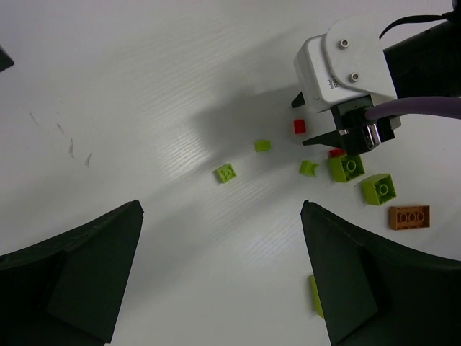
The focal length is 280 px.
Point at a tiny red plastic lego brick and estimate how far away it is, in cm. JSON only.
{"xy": [300, 124], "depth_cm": 33.3}
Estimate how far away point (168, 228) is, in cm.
28.7
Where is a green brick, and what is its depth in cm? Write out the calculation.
Pixel: (378, 187)
Endpoints: (365, 194), (393, 185)
Size in the image = sqrt((393 - 365)^2 + (194 - 185)^2) = 29 px
Physical size: about 3.7 cm
Distance = focal length * physical size / size in the image = 280 * 3.7 / 29 = 35.7 cm
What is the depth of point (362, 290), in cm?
8.1
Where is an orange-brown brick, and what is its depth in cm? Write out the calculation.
Pixel: (404, 218)
Endpoints: (409, 207), (410, 228)
Size in the image = sqrt((410 - 409)^2 + (228 - 207)^2) = 21 px
Physical size: about 3.0 cm
Distance = focal length * physical size / size in the image = 280 * 3.0 / 21 = 40.0 cm
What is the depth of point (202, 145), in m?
0.30
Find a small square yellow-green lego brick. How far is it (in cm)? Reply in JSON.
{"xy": [226, 173], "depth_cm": 29.9}
